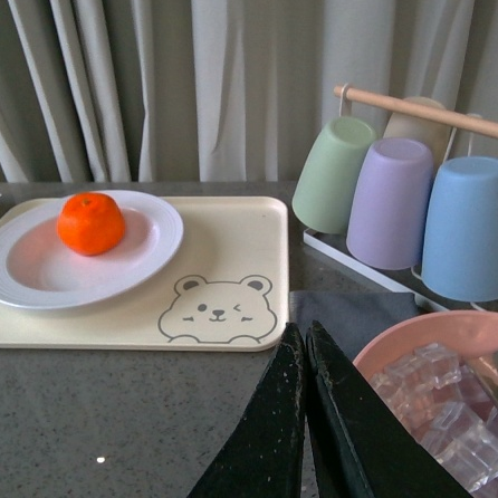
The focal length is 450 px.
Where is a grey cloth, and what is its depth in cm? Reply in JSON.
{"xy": [353, 318], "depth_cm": 41.5}
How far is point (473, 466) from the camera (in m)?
0.249
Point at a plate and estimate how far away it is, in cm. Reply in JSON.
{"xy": [26, 268], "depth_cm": 48.4}
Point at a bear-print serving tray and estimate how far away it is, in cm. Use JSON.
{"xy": [217, 297], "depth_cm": 46.2}
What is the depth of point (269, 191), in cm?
66.3
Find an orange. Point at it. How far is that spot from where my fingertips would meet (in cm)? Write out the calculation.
Where the fingertips would meet: pixel (303, 335), depth ≈ 10.0 cm
Orange: pixel (91, 219), depth ≈ 49.4 cm
Forward = object depth − fingertip depth = 49.4 − 10.0 = 39.4 cm
Right of the fingertips ≈ -20.5 cm
Down from the fingertips ≈ -4.0 cm
Distance = √(forward² + right² + down²) = √(39.4² + (-20.5)² + (-4.0)²) = 44.6 cm
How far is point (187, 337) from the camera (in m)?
0.415
